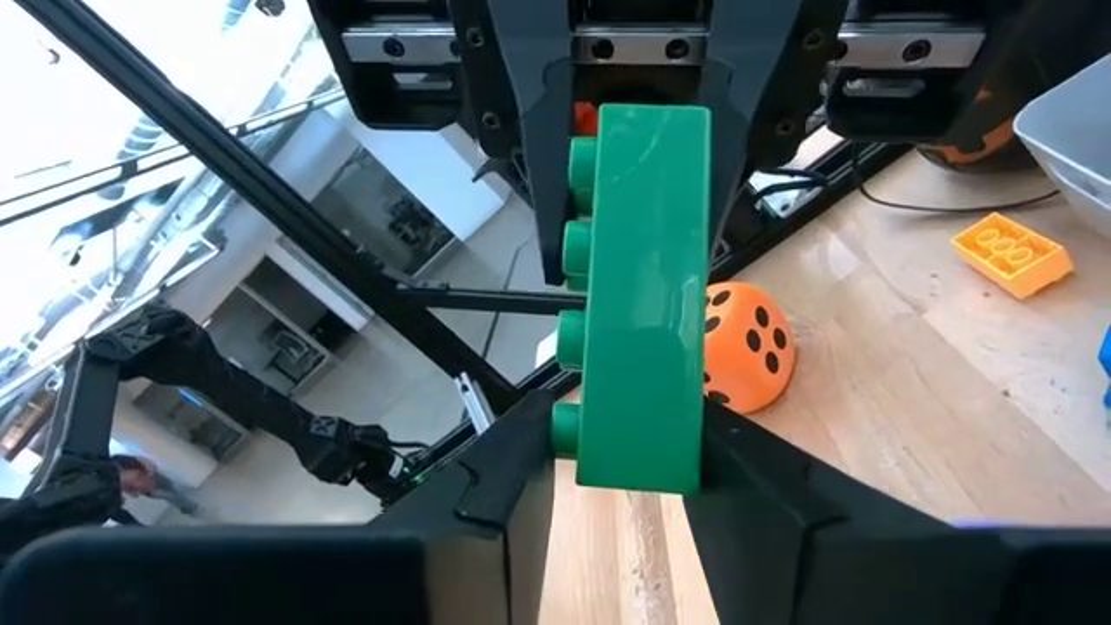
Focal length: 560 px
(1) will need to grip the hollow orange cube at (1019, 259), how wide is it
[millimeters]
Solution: Around 42 mm across.
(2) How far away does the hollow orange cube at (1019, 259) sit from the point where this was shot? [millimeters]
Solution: About 347 mm from the camera.
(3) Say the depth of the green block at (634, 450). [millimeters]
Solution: 86 mm, roughly.
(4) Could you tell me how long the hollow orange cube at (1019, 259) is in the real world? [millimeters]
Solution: Probably 65 mm.
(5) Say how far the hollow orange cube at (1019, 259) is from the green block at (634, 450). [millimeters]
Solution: About 386 mm apart.
